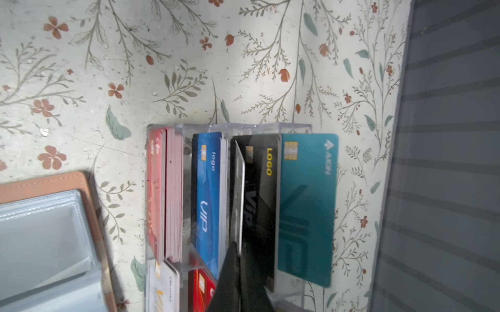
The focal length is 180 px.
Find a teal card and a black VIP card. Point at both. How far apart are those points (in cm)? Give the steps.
Teal card: pixel (310, 152), depth ≈ 11.0 cm
Black VIP card: pixel (259, 146), depth ≈ 11.2 cm
Gap across the image ≈ 3.2 cm
Depth gap = 11.2 - 11.0 = 0.2 cm
Straight-line distance = √(gap across the image² + depth gap²) = √(3.2² + 0.2²) = 3.2 cm
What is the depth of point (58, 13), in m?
0.134
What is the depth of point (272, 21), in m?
0.204
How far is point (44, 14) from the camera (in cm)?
13.1
